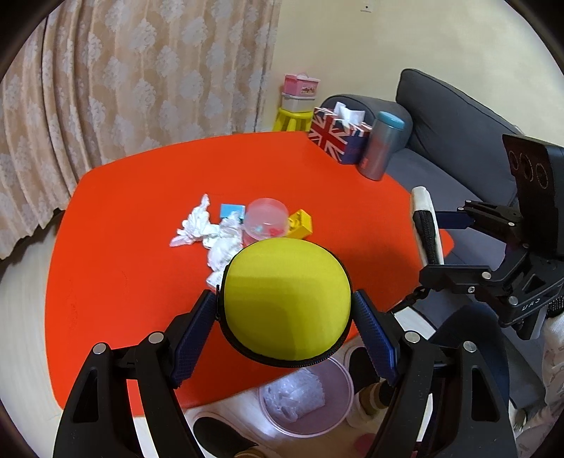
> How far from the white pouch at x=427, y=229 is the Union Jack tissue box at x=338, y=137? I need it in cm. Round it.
42 cm
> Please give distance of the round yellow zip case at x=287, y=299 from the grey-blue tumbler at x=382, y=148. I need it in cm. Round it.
44 cm
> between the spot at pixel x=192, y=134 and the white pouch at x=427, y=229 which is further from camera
The spot at pixel x=192, y=134
